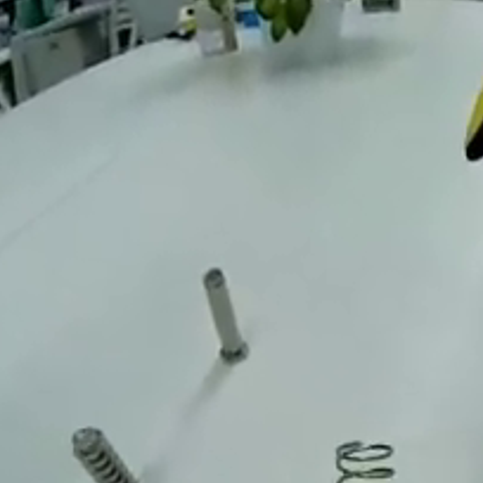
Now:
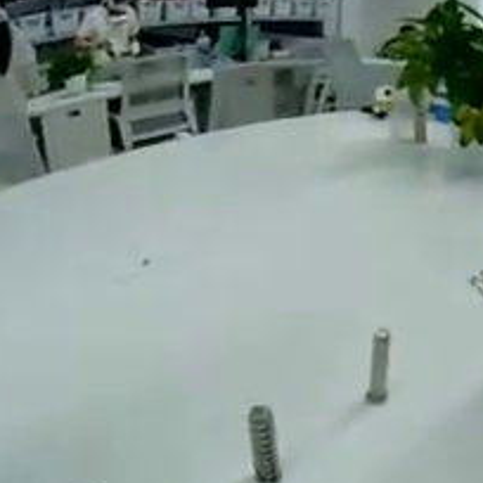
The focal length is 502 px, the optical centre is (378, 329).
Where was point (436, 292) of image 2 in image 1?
[276, 203]
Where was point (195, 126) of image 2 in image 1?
[7, 107]
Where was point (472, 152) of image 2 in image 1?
[287, 45]
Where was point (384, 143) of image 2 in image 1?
[194, 61]
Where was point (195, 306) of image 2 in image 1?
[13, 307]
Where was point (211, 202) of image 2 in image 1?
[18, 181]
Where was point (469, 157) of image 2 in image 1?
[286, 51]
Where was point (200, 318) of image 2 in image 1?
[20, 320]
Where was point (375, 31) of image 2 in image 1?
out of view
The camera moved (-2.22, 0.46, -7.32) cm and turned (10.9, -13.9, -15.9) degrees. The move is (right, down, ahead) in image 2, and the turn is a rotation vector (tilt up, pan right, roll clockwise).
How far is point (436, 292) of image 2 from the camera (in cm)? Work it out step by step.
Match in image 1: (276, 203)
Lens distortion: too large to triangulate
Depth ≈ 51.1 cm
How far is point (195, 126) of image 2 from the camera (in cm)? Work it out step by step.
Match in image 1: (7, 107)
Lens distortion: too large to triangulate
Depth ≈ 284.2 cm
